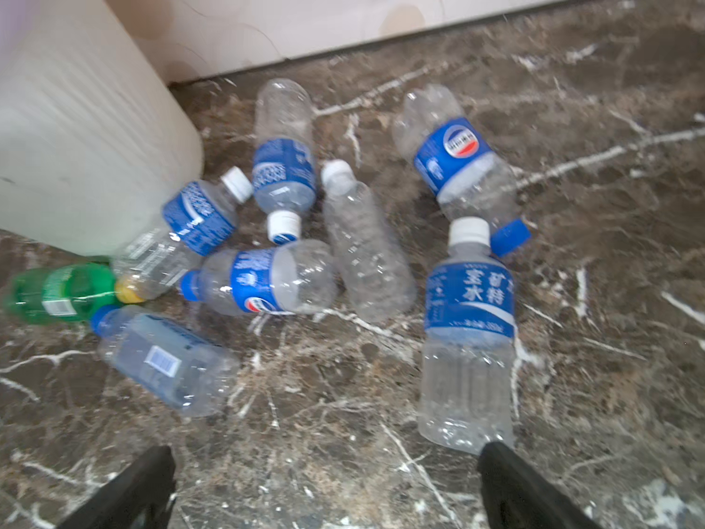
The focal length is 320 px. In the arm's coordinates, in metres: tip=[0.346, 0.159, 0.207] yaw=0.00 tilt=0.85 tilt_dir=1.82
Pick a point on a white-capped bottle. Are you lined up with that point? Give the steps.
White-capped bottle: pixel (372, 264)
Spot straight below the gripper: (387, 424)
Gap right in the image ≈ 0.002 m
Gap up in the image ≈ 0.114 m
Image right, in the arm's axes = (cos(yaw), sin(yaw)) = (cos(0.00), sin(0.00)) = (1.000, 0.000)
Image up, in the arm's axes = (-sin(yaw), cos(yaw)) = (0.000, 1.000)
Move = gap right × image right + gap up × image up = 0.002 × (1.000, 0.000) + 0.114 × (0.000, 1.000) = (0.002, 0.114) m
Target = tip + move = (0.346, 0.159) + (0.002, 0.114) = (0.348, 0.273) m
Length of the move = √(0.002² + 0.114²) = 0.114 m
Lined up (within 0.02 m)? 0.114 ≥ 0.02, so no
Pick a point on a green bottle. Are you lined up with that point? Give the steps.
Green bottle: pixel (49, 296)
Spot straight below the gripper: (387, 424)
Gap right in the image ≈ -0.336 m
Gap up in the image ≈ 0.117 m
Image right, in the arm's axes = (cos(yaw), sin(yaw)) = (cos(0.00), sin(0.00)) = (1.000, 0.000)
Image up, in the arm's axes = (-sin(yaw), cos(yaw)) = (0.000, 1.000)
Move = gap right × image right + gap up × image up = -0.336 × (1.000, 0.000) + 0.117 × (0.000, 1.000) = (-0.336, 0.117) m
Target = tip + move = (0.346, 0.159) + (-0.336, 0.117) = (0.010, 0.276) m
Length of the move = √((-0.336)² + 0.117²) = 0.356 m
Lined up (within 0.02 m)? 0.356 ≥ 0.02, so no
